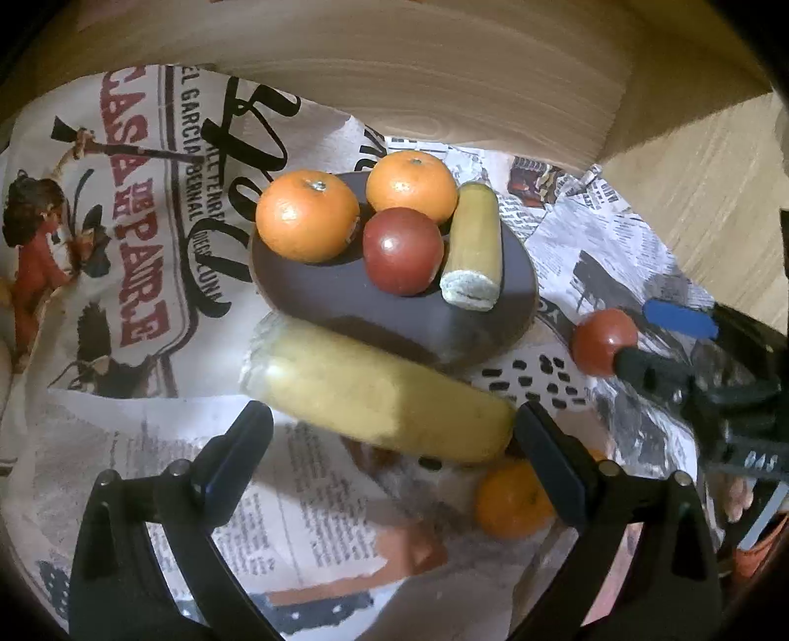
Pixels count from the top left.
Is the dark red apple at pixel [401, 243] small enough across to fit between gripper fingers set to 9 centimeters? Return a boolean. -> true
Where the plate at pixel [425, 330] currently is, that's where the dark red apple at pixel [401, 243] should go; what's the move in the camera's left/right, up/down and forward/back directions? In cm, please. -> 1.4 centimeters to the right, 4.4 centimeters down, 1.6 centimeters forward
